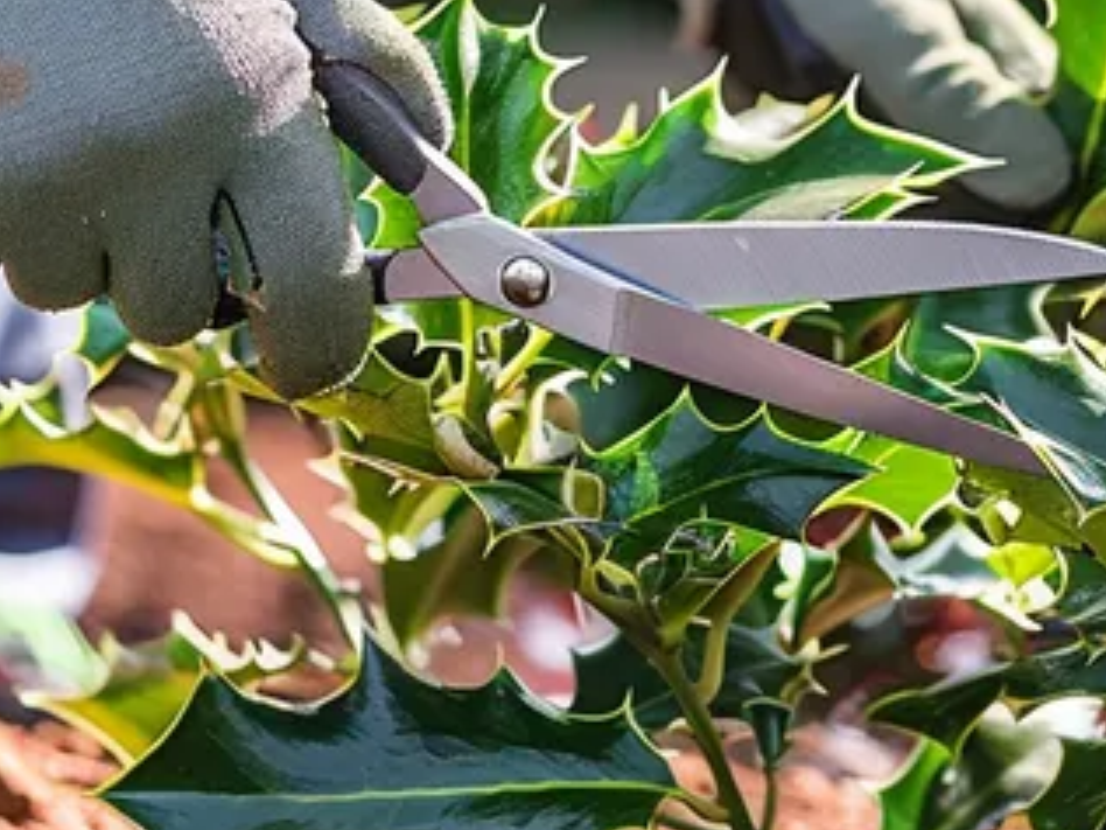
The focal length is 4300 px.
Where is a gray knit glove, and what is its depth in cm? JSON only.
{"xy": [68, 68], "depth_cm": 68.5}
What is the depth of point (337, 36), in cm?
71.1
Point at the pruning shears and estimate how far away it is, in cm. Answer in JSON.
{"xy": [694, 281], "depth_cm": 69.3}
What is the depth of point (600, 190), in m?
0.724
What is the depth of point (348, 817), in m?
0.693
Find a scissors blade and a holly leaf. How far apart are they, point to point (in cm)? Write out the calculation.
Scissors blade: at (827, 257), depth ≈ 69.2 cm
Holly leaf: at (383, 793), depth ≈ 69.7 cm
Offset across the image ≈ 11.3 cm
Depth offset = 69.7 - 69.2 = 0.5 cm
Total distance = √(offset across the image² + depth offset²) = √(11.3² + 0.5²) = 11.3 cm
